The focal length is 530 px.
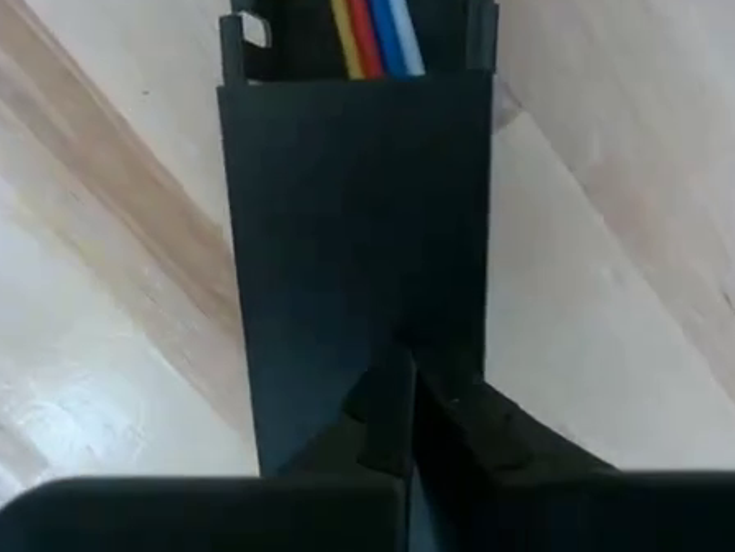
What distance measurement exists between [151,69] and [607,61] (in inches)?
4.24

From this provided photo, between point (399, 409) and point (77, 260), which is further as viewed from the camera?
point (77, 260)

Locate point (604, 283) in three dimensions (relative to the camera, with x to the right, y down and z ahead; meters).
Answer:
(0.060, 0.002, 0.135)

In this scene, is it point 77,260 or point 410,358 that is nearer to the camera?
point 410,358

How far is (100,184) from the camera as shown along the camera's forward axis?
0.134m

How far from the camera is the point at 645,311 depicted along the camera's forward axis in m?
0.135

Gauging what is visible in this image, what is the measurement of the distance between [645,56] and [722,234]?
0.047m

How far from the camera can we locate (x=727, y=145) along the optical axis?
0.125 m

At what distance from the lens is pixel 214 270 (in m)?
0.139

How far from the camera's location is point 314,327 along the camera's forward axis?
104 mm

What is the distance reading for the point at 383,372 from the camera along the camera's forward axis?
86 mm

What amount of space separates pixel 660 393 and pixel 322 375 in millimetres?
93

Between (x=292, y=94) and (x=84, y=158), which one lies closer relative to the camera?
(x=292, y=94)

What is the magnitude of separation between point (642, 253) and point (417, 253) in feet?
0.220

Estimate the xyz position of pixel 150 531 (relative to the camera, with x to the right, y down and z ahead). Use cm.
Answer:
(-1.5, 1.7, 3.5)

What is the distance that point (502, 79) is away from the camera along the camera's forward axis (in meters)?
0.126

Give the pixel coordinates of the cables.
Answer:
(368, 9)

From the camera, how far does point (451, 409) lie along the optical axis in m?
0.075
